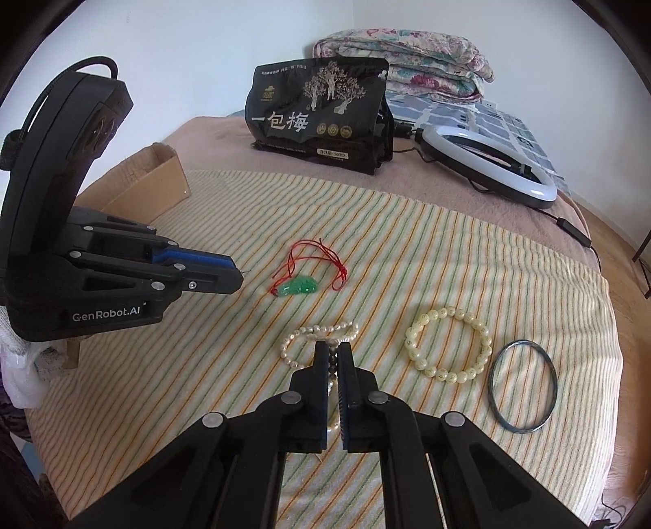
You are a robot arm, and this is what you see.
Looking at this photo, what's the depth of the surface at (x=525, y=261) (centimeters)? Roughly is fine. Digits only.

19

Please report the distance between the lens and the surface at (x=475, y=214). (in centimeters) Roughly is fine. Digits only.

24

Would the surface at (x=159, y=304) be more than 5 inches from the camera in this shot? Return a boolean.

False

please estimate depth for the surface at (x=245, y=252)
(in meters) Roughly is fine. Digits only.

0.21

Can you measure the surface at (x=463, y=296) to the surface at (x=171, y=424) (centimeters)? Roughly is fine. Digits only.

23

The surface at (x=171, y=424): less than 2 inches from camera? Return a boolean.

False

